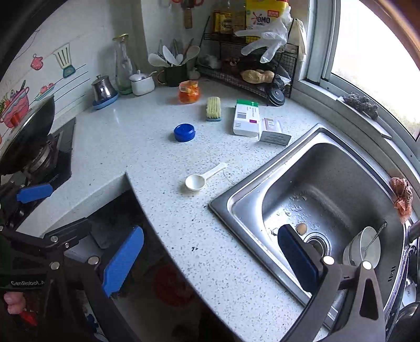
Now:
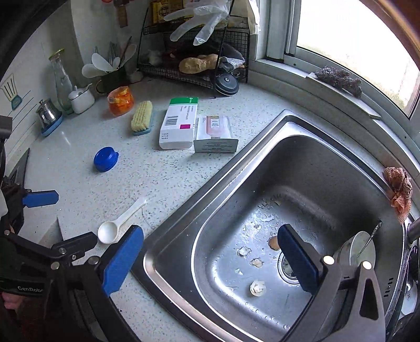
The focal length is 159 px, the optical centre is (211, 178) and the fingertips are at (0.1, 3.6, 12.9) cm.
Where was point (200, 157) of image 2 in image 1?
[263, 144]
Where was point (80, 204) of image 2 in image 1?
[158, 163]
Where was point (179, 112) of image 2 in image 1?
[246, 110]
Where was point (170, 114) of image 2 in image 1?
[240, 110]
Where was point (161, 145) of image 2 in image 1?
[234, 131]
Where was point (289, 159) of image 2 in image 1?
[318, 161]
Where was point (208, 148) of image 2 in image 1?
[269, 139]
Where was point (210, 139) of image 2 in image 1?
[274, 132]
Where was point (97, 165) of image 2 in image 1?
[177, 136]
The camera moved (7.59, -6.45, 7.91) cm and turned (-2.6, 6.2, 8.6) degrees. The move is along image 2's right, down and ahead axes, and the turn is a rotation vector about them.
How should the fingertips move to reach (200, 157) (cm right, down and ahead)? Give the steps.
Match in image 1: (263, 144)
Lens distortion: too large to triangulate
Depth by eye ~ 23.1 cm
Right of the camera = (x - centre x) * depth / focal length = (200 - 211) * 23.1 / 159 = -1.6 cm
Down from the camera = (y - centre y) * depth / focal length = (157 - 178) * 23.1 / 159 = -3.1 cm
Offset = (right, down, depth) - fingertips = (-1.6, -3.1, 23.1) - (0.1, 3.6, 12.9) = (-1.7, -6.7, 10.2) cm
Between the fingers? no
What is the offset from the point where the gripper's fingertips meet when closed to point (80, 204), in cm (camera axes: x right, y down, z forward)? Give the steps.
Match in image 1: (158, 163)
Lens distortion: too large to triangulate
Depth by eye ~ 18.7 cm
Right of the camera ~ -20.6 cm
Down from the camera ~ 4.2 cm
Offset = (right, down, depth) - fingertips = (-20.6, 4.2, 18.7) - (0.1, 3.6, 12.9) = (-20.7, 0.6, 5.8) cm
Between the fingers? no
